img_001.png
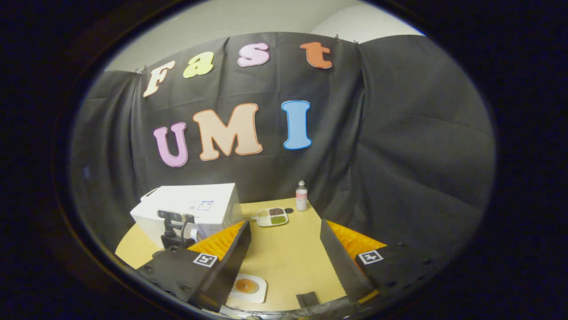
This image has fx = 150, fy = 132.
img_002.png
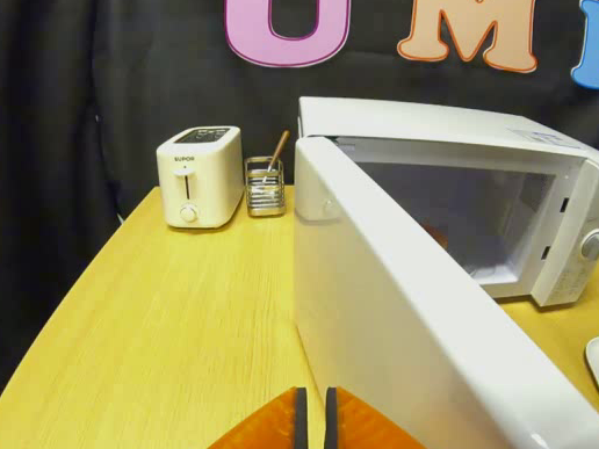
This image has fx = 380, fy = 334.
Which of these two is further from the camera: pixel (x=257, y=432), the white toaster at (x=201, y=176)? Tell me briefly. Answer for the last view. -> That would be the white toaster at (x=201, y=176).
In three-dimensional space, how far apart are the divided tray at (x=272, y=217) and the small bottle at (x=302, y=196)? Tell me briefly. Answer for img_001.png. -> Around 19.9 cm, point to point.
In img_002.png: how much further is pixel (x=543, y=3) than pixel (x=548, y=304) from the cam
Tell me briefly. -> by 13.1 cm
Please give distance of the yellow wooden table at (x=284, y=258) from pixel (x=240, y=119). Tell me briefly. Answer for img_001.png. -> roughly 75.3 cm
